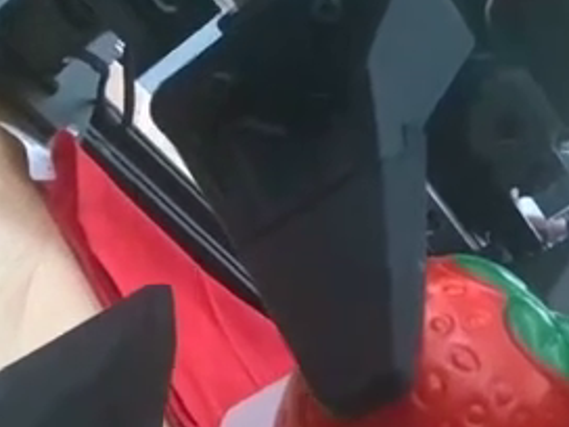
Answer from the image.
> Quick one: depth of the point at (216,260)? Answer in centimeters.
The distance from the camera to the point at (216,260) is 56.1 centimeters.
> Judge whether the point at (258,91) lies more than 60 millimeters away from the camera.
Yes.
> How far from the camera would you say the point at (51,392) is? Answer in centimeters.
Relative to the camera, the point at (51,392) sits at a depth of 6.8 centimeters.
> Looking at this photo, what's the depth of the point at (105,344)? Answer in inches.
From the viewpoint of this photo, the point at (105,344) is 3.1 inches away.
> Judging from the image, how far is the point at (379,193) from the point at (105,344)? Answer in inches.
Between the point at (379,193) and the point at (105,344), the distance is 2.0 inches.
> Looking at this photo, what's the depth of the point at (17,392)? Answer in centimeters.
The point at (17,392) is at a depth of 6.8 centimeters.
